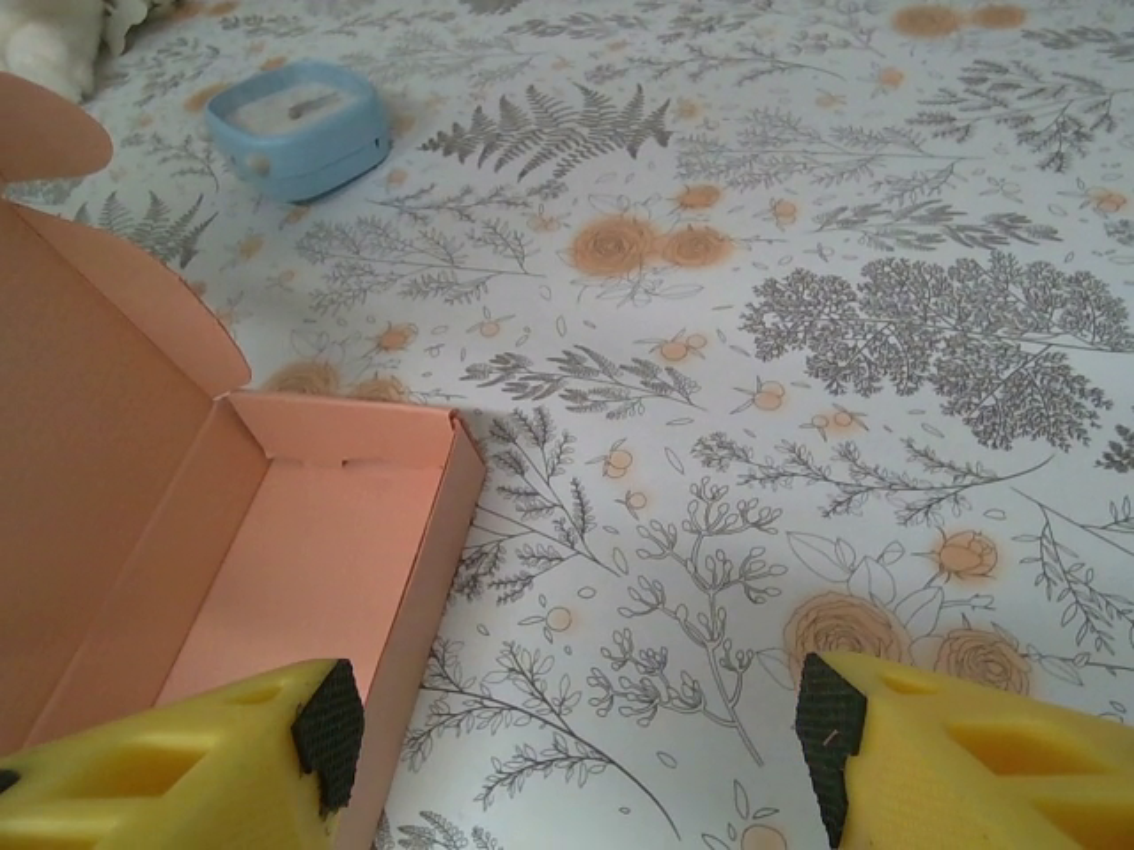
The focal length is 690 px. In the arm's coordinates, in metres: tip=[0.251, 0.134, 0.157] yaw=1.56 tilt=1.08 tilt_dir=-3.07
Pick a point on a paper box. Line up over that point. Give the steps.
Paper box: pixel (206, 532)
Where the gripper would land: (655, 822)
Gap right in the picture ~ -0.159 m
Gap up in the picture ~ 0.099 m
Picture right, in the arm's axes = (cos(yaw), sin(yaw)) = (cos(1.56), sin(1.56)) = (0.011, 1.000)
Picture up, in the arm's axes = (-sin(yaw), cos(yaw)) = (-1.000, 0.011)
Move = gap right * picture right + gap up * picture up = -0.159 * (0.011, 1.000) + 0.099 * (-1.000, 0.011) = (-0.101, -0.158) m
Target = tip + move = (0.251, 0.134) + (-0.101, -0.158) = (0.150, -0.024) m
Length of the move = sqrt((-0.101)**2 + (-0.158)**2) = 0.188 m
Lined up already (within 0.02 m)? 0.188 >= 0.02, so no
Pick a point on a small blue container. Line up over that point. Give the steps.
Small blue container: pixel (302, 128)
Where the gripper would land: (655, 822)
Gap right in the picture ~ -0.161 m
Gap up in the picture ~ 0.335 m
Picture right, in the arm's axes = (cos(yaw), sin(yaw)) = (cos(1.56), sin(1.56)) = (0.011, 1.000)
Picture up, in the arm's axes = (-sin(yaw), cos(yaw)) = (-1.000, 0.011)
Move = gap right * picture right + gap up * picture up = -0.161 * (0.011, 1.000) + 0.335 * (-1.000, 0.011) = (-0.337, -0.157) m
Target = tip + move = (0.251, 0.134) + (-0.337, -0.157) = (-0.086, -0.023) m
Length of the move = sqrt((-0.337)**2 + (-0.157)**2) = 0.372 m
Lined up already (within 0.02 m)? 0.372 >= 0.02, so no
